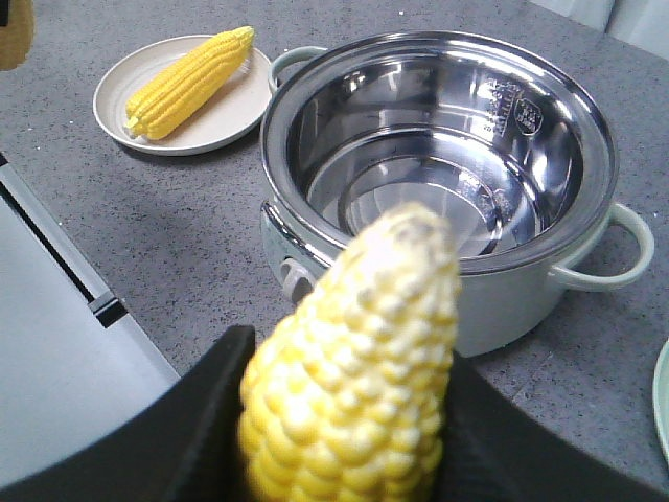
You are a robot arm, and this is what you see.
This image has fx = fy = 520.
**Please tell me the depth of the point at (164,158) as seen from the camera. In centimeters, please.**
54.2

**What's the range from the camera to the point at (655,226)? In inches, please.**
18.4

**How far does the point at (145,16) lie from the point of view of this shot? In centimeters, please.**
71.2

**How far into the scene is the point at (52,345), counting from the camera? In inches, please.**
48.1

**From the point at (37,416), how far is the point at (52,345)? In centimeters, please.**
16.3

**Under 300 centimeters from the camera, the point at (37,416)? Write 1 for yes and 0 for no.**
1

